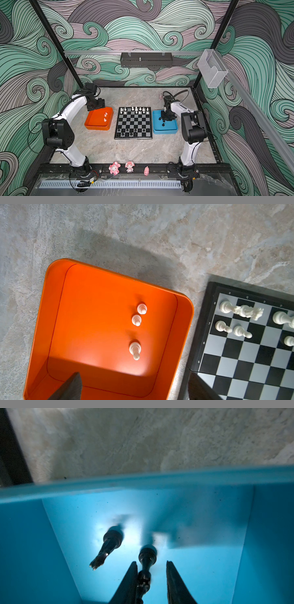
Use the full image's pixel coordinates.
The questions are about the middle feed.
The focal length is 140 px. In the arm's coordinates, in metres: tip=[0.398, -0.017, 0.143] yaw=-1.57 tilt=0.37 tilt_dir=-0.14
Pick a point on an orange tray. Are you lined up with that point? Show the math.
Orange tray: pixel (41, 312)
Where the gripper would land: (128, 324)
Offset right in the image ≈ -0.105 m
Offset up in the image ≈ 0.030 m
Image right, in the arm's axes = (cos(yaw), sin(yaw)) = (cos(-1.57), sin(-1.57)) = (0.001, -1.000)
Image up, in the arm's axes = (-sin(yaw), cos(yaw)) = (1.000, 0.001)
Move = offset right * image right + offset up * image up = -0.105 * (0.001, -1.000) + 0.030 * (1.000, 0.001) = (0.030, 0.105) m
Target = tip + move = (0.398, -0.017) + (0.030, 0.105) = (0.428, 0.088) m
Distance to move = sqrt(0.030^2 + 0.105^2) = 0.109 m
Lined up (within 0.02 m)? 0.109 >= 0.02, so no
